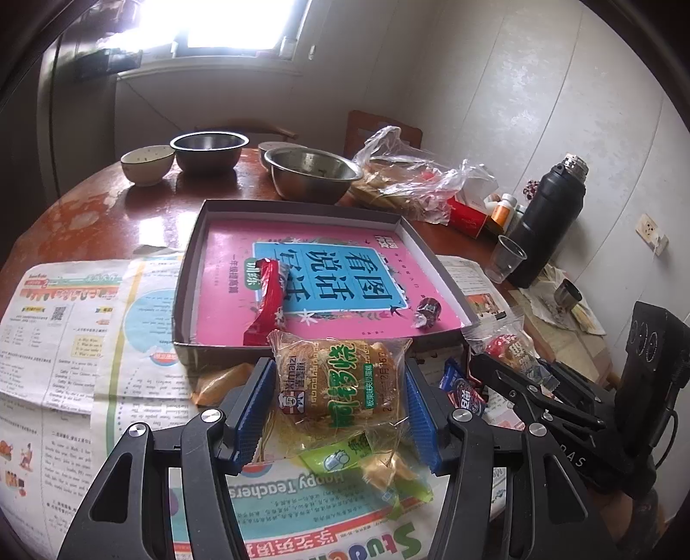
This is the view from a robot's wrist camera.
Is the small dark wrapped candy near 428,311 or is the pink book near 345,241 the farther one from the camera? Use a full sentence.
For the small dark wrapped candy near 428,311 versus the pink book near 345,241, the deeper object is the pink book.
Along the viewing direction, how far away is the red snack bar near 268,301? No need to be exact. Use a full sentence.
The red snack bar near 268,301 is at a depth of 22 centimetres.
please estimate depth for the shallow cardboard tray near 189,275
No need to be exact. Use a full sentence.
Measured from the camera, the shallow cardboard tray near 189,275 is 23 centimetres away.
